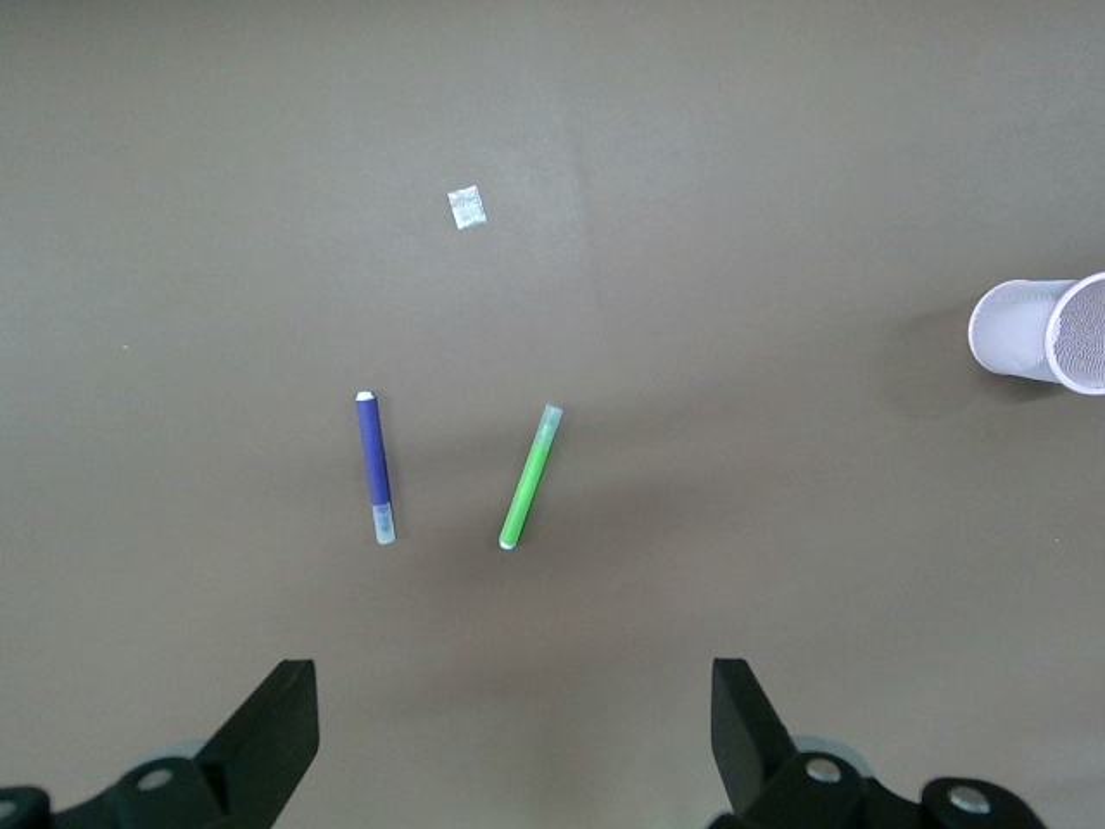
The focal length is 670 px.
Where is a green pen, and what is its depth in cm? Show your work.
Pixel: (543, 441)
Endpoints: (505, 549), (555, 407)
Size in pixels = √((555 − 505)² + (549 − 407)²) = 151 px
Actual size ≈ 13.0 cm
Distance = focal length × actual size ÷ size in pixels = 670 × 13.0 ÷ 151 = 57.7 cm
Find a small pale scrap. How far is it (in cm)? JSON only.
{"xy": [467, 202], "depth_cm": 53.5}
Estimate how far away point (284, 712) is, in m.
0.133
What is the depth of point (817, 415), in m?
0.583
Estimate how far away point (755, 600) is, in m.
0.614
